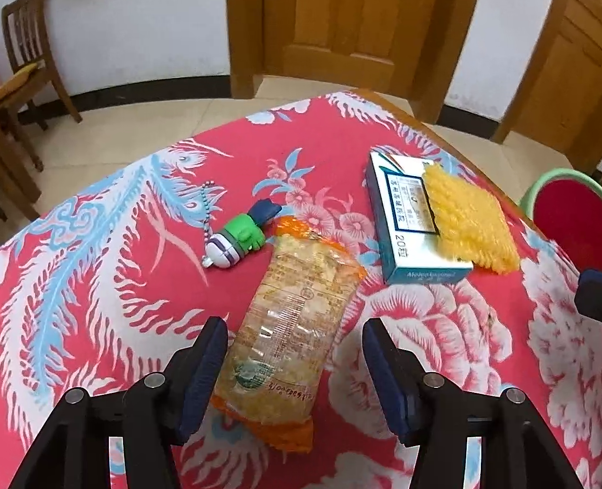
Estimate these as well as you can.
What is the depth value of point (132, 390)? -> Looks like 66 mm.
Which of point (476, 370) and point (324, 75) is at the front, depth-wise? -> Point (476, 370) sits closer.
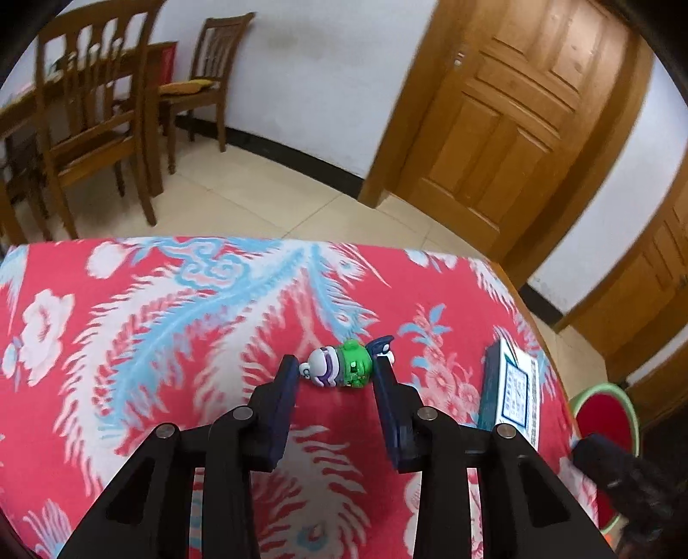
What is the depth value of point (238, 148)? -> Looks like 1438 mm.
Which of point (242, 422) and point (425, 398) is at the front, depth-wise? -> Point (242, 422) sits closer.
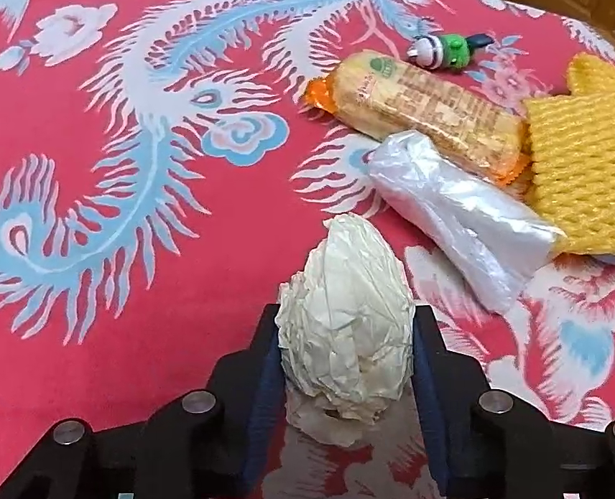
What is the depth value of point (479, 342)? -> Looks like 145 mm.
Which of point (19, 200) and point (404, 355) is at the front, depth-wise? -> Point (404, 355) sits closer.
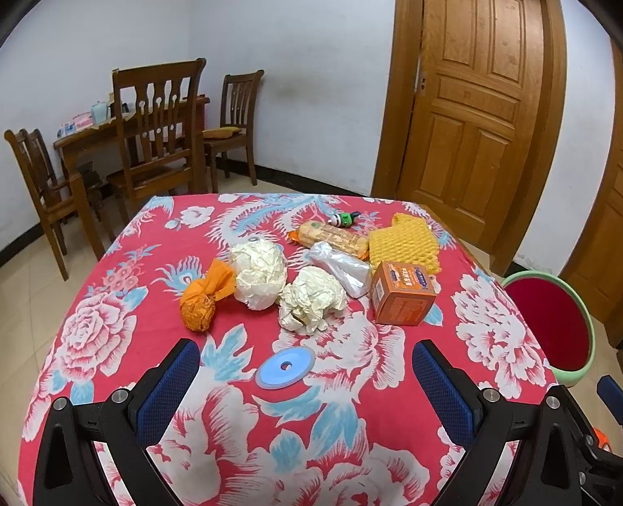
What is the depth value of point (489, 424)? -> Looks like 46 mm.
Which of point (214, 197) and point (159, 240) is at the front, depth-wise? -> Point (159, 240) sits closer.
